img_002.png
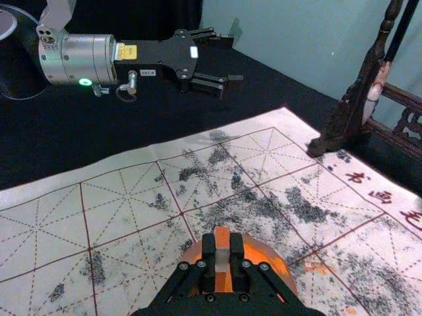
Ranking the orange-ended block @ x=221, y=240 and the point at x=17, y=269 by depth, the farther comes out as the point at x=17, y=269.
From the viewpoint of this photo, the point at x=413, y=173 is 32.3 cm away.
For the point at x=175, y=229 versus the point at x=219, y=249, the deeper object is the point at x=175, y=229.
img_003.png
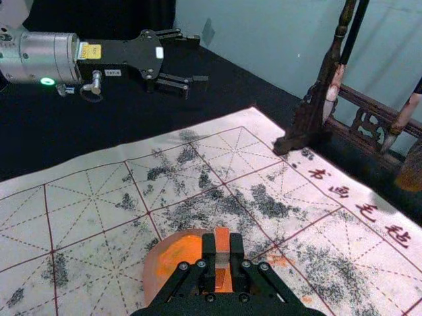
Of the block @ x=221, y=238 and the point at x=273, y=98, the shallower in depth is the block @ x=221, y=238.
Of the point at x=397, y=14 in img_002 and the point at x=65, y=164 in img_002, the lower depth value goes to the point at x=397, y=14 in img_002.
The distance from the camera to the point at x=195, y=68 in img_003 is 62.4 cm.
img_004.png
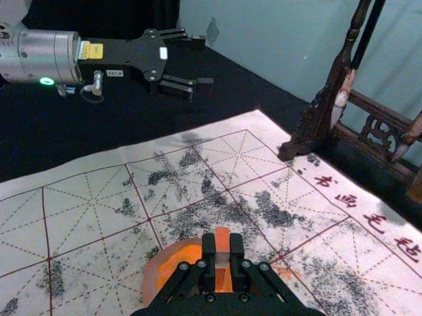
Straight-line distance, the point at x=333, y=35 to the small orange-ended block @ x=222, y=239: 41.0 cm.
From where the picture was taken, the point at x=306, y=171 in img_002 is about 33.6 cm away.
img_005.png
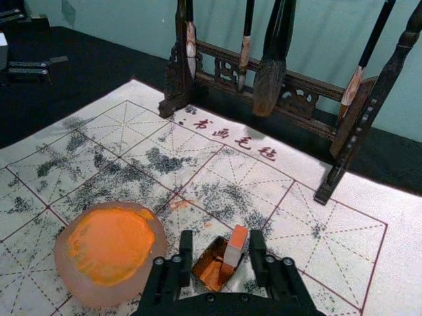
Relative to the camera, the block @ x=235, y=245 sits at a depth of 17.4 cm.
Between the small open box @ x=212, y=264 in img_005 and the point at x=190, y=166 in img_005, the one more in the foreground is the small open box @ x=212, y=264 in img_005.
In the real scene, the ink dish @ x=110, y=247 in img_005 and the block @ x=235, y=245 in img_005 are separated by 12.0 cm, point to point.
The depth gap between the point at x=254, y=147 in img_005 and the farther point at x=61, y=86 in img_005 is 12.5 cm.
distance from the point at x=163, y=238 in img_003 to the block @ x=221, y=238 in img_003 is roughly 12.3 cm
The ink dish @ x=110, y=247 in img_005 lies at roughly 22.9 cm from the camera.
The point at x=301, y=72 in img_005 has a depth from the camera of 39.8 cm.
